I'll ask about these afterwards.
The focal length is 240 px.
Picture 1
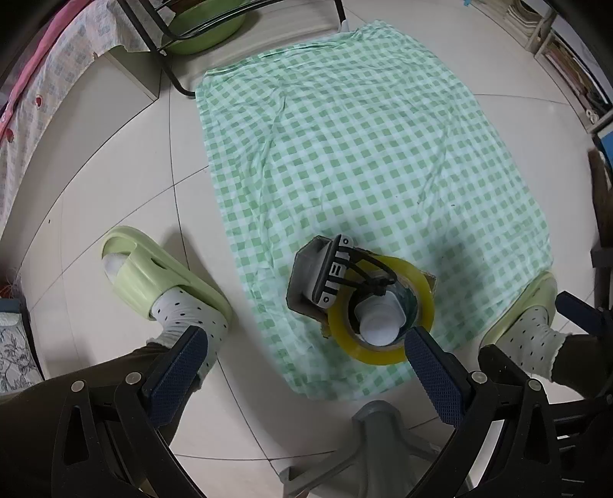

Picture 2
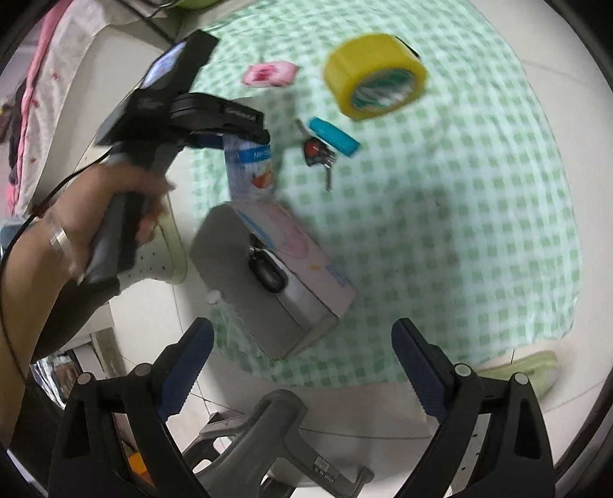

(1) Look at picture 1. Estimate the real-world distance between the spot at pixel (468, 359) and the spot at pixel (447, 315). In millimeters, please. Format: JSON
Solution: {"result_mm": 93}
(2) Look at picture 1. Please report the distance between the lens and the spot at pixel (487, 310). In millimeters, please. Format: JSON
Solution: {"result_mm": 267}
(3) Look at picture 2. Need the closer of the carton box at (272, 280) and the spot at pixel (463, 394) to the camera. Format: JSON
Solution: {"result": "spot at pixel (463, 394)"}
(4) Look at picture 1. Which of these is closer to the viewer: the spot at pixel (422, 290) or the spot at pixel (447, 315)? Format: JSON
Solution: {"result": "spot at pixel (422, 290)"}
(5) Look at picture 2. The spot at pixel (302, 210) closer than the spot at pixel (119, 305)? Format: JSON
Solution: {"result": true}
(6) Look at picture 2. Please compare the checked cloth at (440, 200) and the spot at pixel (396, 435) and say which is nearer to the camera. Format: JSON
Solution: {"result": "checked cloth at (440, 200)"}
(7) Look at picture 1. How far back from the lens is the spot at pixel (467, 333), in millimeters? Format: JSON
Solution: {"result_mm": 274}
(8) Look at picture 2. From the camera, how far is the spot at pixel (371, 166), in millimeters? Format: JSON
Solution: {"result_mm": 276}
